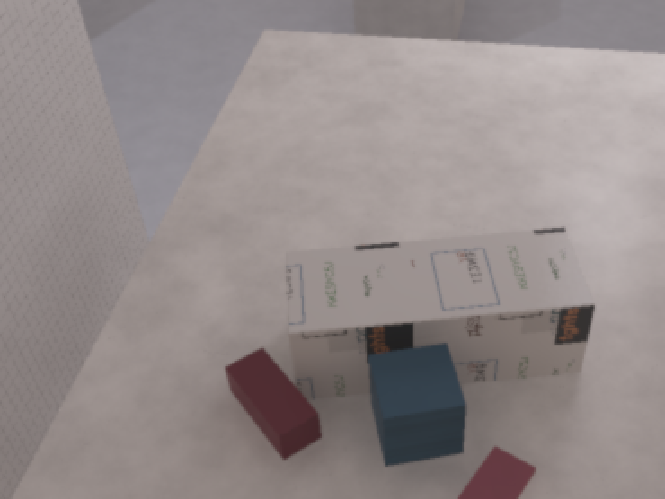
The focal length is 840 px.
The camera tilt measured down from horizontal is 42 deg.
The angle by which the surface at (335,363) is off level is 90 deg.
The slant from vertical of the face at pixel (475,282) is 90 deg.
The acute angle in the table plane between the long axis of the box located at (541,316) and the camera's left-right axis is 3 deg.
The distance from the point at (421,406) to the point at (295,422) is 4 inches.
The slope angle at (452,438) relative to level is 90 deg.
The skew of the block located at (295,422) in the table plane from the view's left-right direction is 56 deg.
